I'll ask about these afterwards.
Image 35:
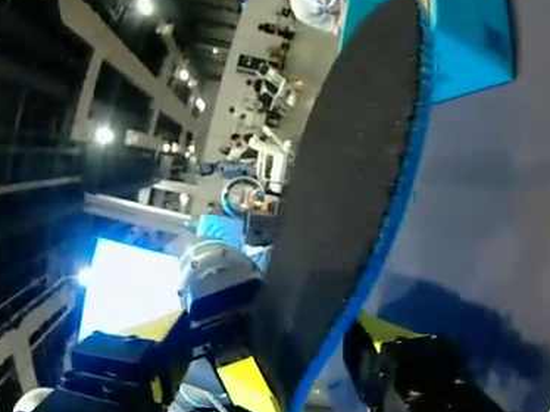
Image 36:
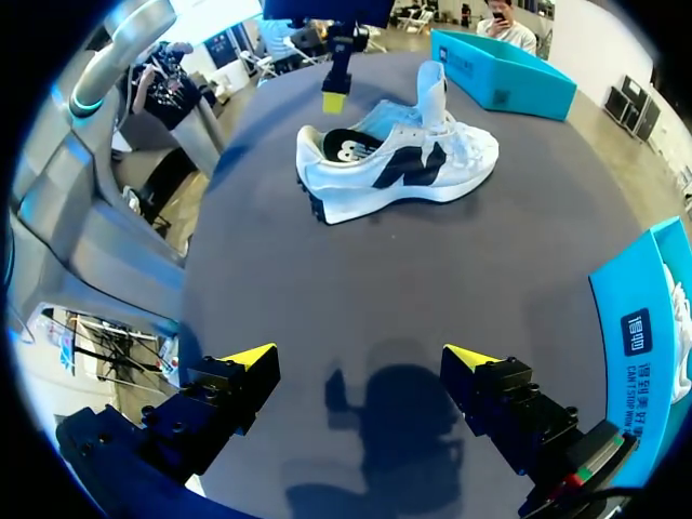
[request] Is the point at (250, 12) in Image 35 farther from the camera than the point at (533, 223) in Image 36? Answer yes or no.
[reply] Yes.
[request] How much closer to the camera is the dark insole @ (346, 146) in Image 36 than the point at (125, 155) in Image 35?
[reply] 6.74 m.
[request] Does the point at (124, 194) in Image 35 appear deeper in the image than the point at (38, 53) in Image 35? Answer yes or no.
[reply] Yes.
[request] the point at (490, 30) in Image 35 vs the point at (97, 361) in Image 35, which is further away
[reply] The point at (490, 30) in Image 35.
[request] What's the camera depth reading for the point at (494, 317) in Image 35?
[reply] 0.27 m.
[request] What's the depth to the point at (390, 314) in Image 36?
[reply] 0.24 m.
